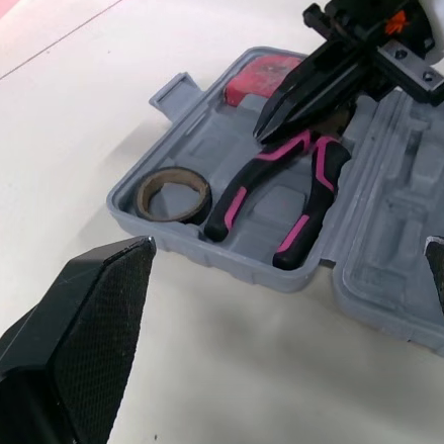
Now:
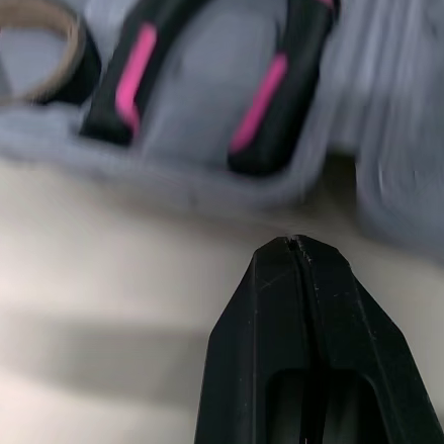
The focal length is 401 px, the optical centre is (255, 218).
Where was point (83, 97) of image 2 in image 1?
[200, 222]
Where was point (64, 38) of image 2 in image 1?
[197, 192]
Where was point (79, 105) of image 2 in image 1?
[199, 225]
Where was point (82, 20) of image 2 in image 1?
[208, 185]
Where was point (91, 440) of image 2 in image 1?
[188, 384]
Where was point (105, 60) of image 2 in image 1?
[214, 204]
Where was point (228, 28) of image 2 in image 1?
[279, 195]
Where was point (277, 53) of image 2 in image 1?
[303, 211]
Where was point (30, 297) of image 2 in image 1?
[165, 315]
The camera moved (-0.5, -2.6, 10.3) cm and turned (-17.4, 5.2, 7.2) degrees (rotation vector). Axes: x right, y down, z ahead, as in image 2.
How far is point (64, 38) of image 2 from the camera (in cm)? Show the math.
Match in image 1: (197, 192)
Lens distortion: small
Corrected for the turn = (197, 192) rotated by (17.4, -5.2, -7.2) degrees = (143, 73)
Shift in x = 143 - 64 = 79 px
Pixels from centre = 143 - 255 = -112 px
Depth = (focal length * move right - pixels from centre * move ahead) / shift = (401 * (-0.5) - (-112) * 10.3) / 79 = (-200.5 - (-1153.6)) / 79 = 953.1 / 79 = 12.1 cm
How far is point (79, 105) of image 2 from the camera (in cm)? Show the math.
Match in image 1: (199, 225)
Lens distortion: small
Corrected for the turn = (199, 225) rotated by (17.4, -5.2, -7.2) degrees = (152, 109)
Shift in x = 152 - 79 = 73 px
Pixels from centre = 152 - 255 = -103 px
Depth = (focal length * move right - pixels from centre * move ahead) / shift = (401 * (-0.5) - (-103) * 10.3) / 73 = (-200.5 - (-1060.9)) / 73 = 860.4 / 73 = 11.8 cm
